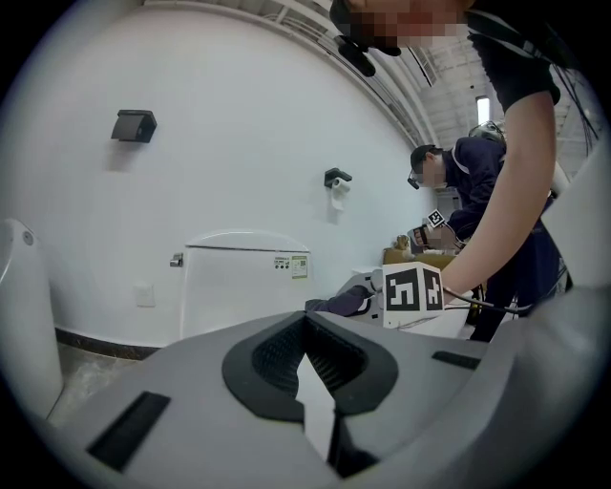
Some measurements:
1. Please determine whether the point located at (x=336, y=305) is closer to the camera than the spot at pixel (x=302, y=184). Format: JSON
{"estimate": true}
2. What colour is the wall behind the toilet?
White.
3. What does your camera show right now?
A wide-angle view of a mock bathroom with a white toilet against a white wall, a roll of toilet paper on a holder, and people working on the right.
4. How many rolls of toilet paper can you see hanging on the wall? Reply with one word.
One
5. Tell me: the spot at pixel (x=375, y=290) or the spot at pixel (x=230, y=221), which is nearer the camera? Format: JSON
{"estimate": "spot at pixel (x=375, y=290)"}
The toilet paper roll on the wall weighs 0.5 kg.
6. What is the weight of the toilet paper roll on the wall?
The toilet paper roll weighs 0.5 kg.
